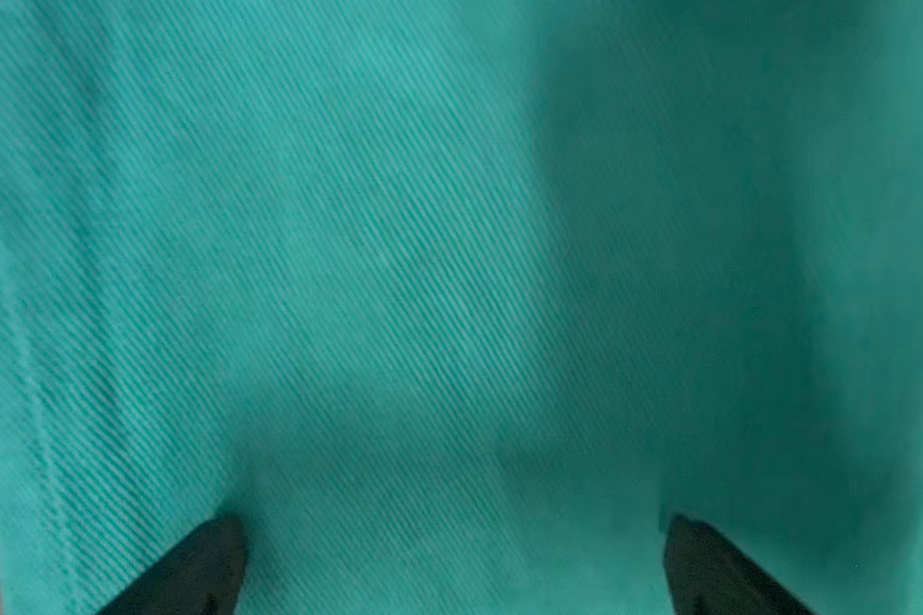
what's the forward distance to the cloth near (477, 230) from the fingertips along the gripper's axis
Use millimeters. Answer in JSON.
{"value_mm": 26}
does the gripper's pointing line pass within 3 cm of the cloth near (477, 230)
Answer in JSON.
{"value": false}
